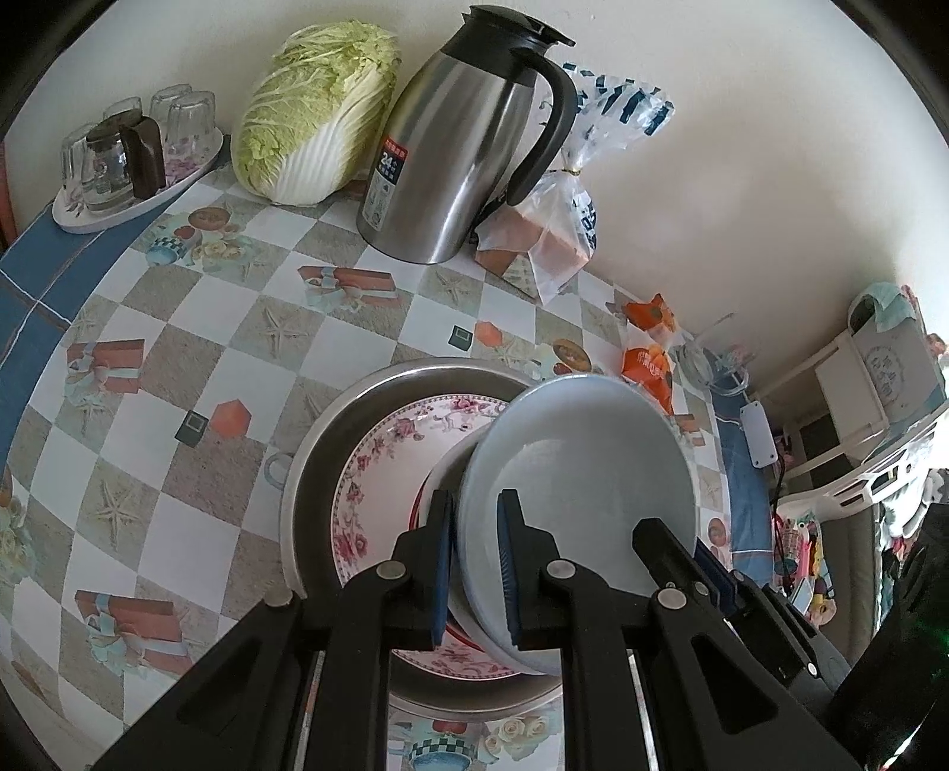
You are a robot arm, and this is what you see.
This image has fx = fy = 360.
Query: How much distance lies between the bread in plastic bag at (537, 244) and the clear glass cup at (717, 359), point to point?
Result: 367 millimeters
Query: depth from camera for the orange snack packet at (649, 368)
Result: 391 millimeters
